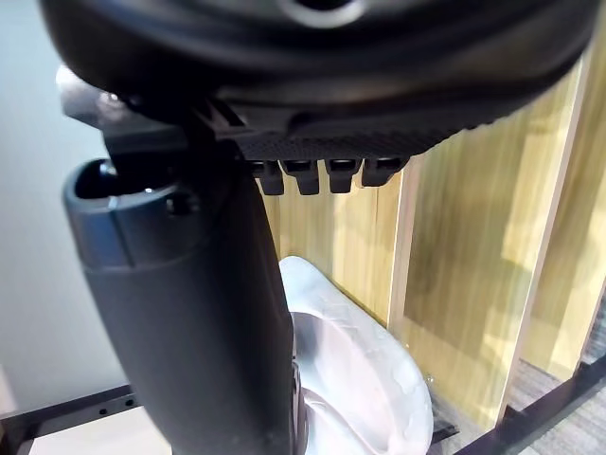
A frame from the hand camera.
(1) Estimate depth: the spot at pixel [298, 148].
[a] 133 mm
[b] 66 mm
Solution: b
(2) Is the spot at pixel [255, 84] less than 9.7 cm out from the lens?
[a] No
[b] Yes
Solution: b
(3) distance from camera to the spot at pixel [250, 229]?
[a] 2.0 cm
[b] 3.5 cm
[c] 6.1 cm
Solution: c
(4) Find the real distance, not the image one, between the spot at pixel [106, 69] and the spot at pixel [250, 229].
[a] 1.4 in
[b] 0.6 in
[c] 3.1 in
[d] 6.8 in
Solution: a
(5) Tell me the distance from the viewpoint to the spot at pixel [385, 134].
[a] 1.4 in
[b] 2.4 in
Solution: b
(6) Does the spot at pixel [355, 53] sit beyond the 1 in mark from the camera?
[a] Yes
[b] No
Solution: a
